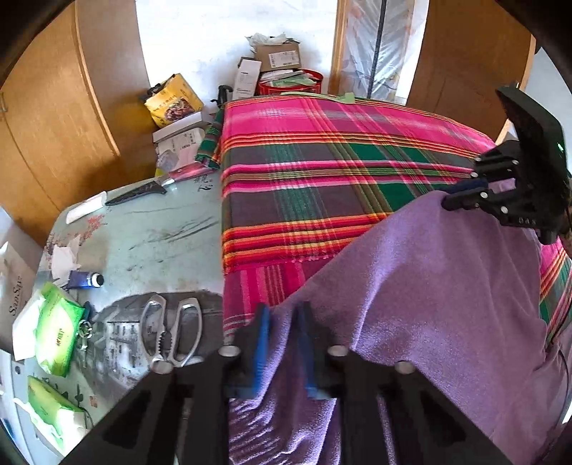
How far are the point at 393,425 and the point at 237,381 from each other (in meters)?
0.06

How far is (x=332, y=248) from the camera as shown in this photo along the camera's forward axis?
0.508 feet

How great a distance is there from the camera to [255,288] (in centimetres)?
13.9

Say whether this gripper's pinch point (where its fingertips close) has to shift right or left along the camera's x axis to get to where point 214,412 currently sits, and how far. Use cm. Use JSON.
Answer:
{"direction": "left", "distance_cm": 2.0}

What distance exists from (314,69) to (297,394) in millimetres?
1296

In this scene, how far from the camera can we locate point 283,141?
22.8 centimetres

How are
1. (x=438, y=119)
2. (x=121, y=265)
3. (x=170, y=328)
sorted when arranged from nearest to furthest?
(x=170, y=328), (x=121, y=265), (x=438, y=119)

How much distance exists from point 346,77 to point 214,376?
1.70 m

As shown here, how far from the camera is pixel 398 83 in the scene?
1168mm

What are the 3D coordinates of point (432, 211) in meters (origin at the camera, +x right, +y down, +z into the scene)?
(0.134, -0.036, 0.163)

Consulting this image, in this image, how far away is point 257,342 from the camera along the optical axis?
0.272 ft

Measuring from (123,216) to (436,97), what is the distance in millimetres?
1774

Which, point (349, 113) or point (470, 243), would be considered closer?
point (470, 243)

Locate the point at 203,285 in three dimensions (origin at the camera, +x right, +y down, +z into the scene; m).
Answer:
(-0.103, 0.044, 0.269)

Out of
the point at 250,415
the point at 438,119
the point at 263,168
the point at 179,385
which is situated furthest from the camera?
the point at 438,119

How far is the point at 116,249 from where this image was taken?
0.30 m

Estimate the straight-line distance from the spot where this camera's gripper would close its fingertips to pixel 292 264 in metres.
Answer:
0.03

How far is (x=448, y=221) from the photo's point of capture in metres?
0.16

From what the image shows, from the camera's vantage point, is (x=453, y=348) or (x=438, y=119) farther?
(x=438, y=119)

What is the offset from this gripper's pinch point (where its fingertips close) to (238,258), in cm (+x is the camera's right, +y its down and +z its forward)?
(-3.1, -3.0, 1.9)

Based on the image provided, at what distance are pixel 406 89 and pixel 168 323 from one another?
6.728 ft

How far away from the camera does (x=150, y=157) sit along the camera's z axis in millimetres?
793

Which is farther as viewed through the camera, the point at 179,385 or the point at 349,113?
the point at 349,113

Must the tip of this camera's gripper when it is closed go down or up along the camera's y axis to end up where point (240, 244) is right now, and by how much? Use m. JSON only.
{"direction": "up", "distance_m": 0.040}

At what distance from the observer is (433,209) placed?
0.16 m

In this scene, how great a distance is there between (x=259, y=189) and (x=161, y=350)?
221mm

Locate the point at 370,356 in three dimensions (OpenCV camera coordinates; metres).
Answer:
(0.049, 0.059, 0.107)
